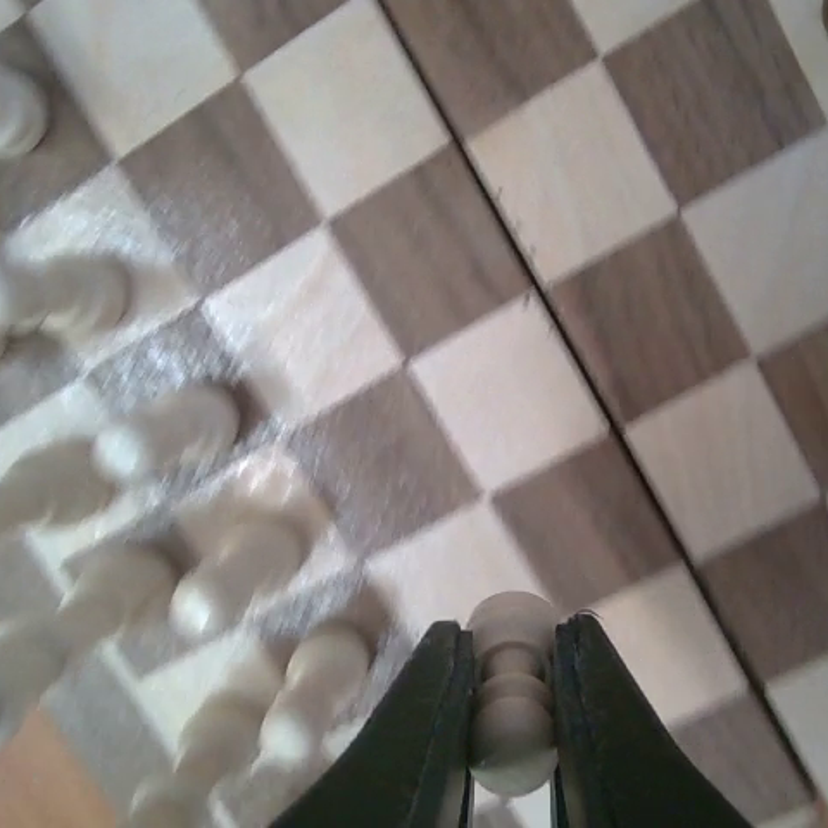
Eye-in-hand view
**Question:** Roughly how long would you say the pale pawn at (188, 426) is?
**Answer:** I make the pale pawn at (188, 426) about 2.8cm.

**Question:** Can you estimate how wide the pale pawn at (188, 426) actually is?
**Answer:** Maybe 1.3cm.

